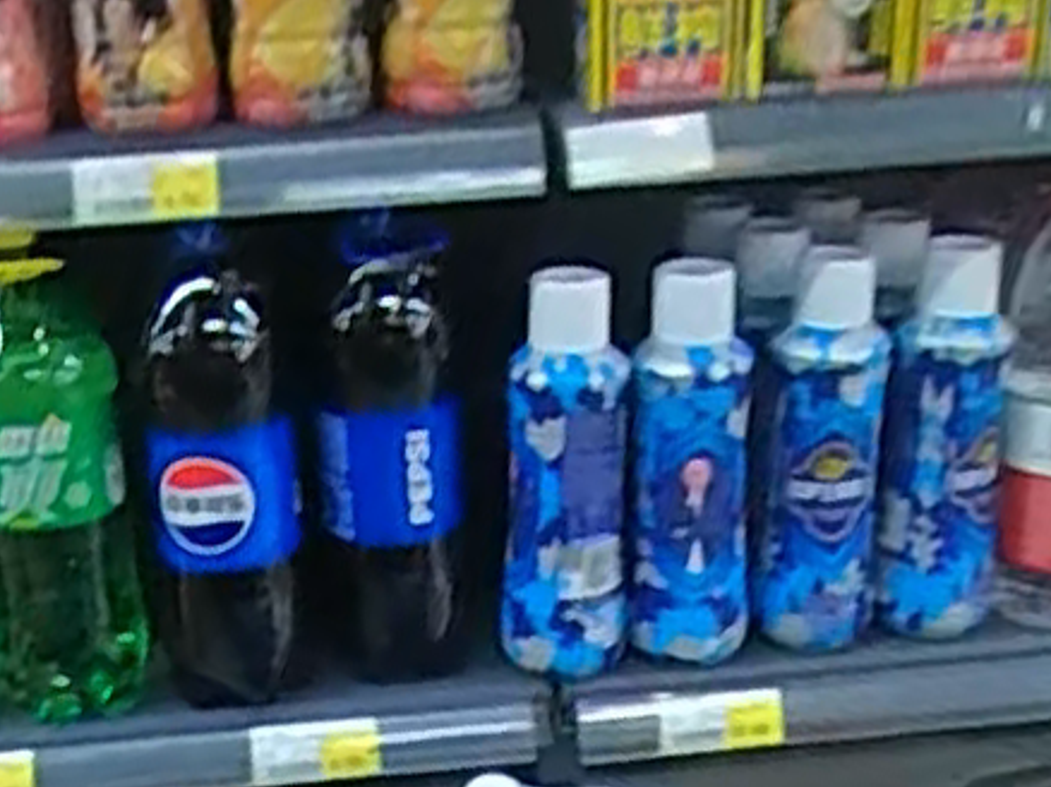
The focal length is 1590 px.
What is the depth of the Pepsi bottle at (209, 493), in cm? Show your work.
Edges: (197, 222), (248, 704)
Real size ≈ 32.0 cm
Size in the image = √((248 − 197)² + (704 − 222)²) = 485 px
Distance = focal length × real size ÷ size in the image = 1590 × 32.0 ÷ 485 = 104.9 cm
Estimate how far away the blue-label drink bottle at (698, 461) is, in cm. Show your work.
Edges: (695, 258), (688, 663)
Real size ≈ 27.5 cm
Size in the image = √((695 − 688)² + (663 − 258)²) = 405 px
Distance = focal length × real size ÷ size in the image = 1590 × 27.5 ÷ 405 = 108.0 cm
